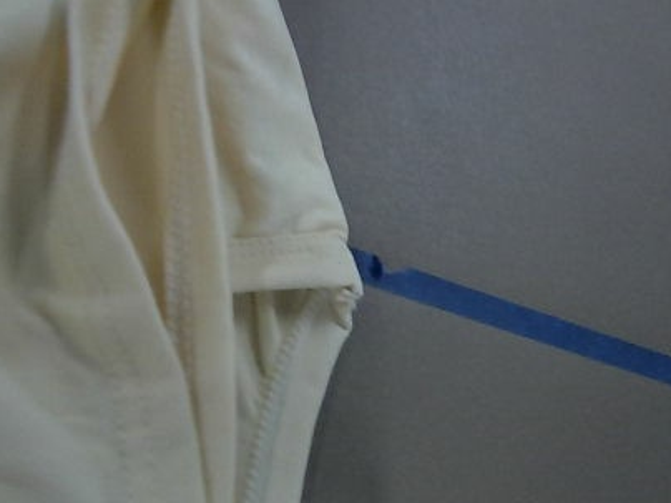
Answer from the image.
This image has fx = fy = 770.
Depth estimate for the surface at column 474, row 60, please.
0.277 m
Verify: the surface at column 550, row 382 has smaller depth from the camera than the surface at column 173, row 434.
no
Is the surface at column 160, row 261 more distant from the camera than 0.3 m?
no
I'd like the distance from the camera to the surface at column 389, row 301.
0.242 m
